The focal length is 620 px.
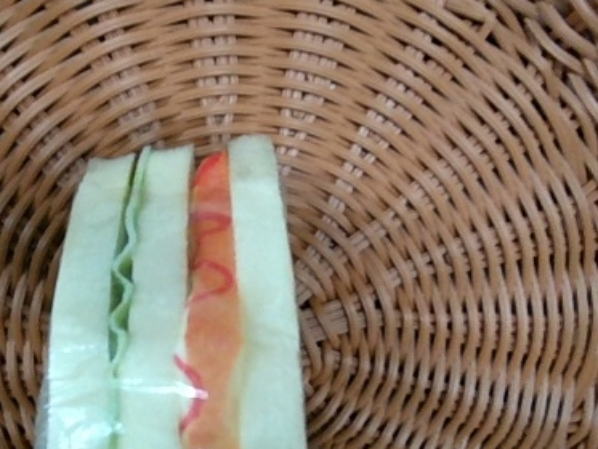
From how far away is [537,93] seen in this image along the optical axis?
0.178 metres

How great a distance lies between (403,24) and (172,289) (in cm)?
9.9

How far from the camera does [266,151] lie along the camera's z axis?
0.148 meters

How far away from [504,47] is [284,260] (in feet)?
0.310

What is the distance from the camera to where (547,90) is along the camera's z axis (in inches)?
7.14

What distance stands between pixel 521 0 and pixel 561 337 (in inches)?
3.72

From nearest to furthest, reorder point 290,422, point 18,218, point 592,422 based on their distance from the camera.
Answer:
1. point 290,422
2. point 18,218
3. point 592,422

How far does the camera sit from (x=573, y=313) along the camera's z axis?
0.187m

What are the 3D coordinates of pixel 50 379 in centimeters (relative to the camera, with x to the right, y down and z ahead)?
(-4.6, 2.9, 11.0)

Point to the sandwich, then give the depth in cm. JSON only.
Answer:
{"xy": [169, 425], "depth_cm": 10.7}

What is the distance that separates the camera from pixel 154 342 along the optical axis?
114mm

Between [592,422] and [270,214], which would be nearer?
[270,214]

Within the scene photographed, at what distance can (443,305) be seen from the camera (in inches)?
7.15

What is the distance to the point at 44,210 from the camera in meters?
0.166

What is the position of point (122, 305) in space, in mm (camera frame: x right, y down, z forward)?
(-34, 16, 117)

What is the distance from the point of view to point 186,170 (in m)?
0.140

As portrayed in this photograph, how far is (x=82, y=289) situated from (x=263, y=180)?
0.149ft

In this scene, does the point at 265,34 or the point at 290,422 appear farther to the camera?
the point at 265,34
